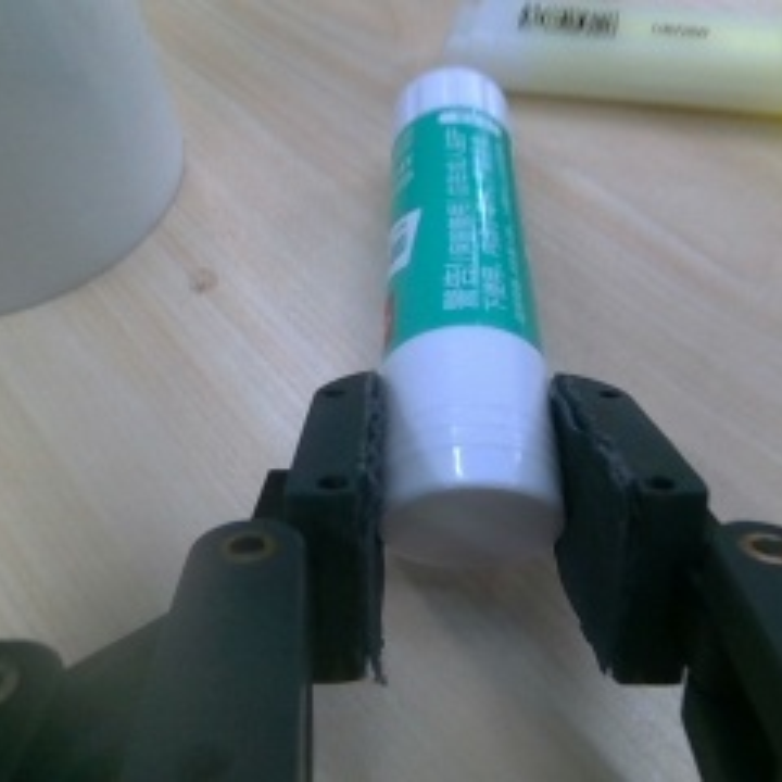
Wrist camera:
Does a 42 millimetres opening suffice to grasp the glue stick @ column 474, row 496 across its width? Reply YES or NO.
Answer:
YES
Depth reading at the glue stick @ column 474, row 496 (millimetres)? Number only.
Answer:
84
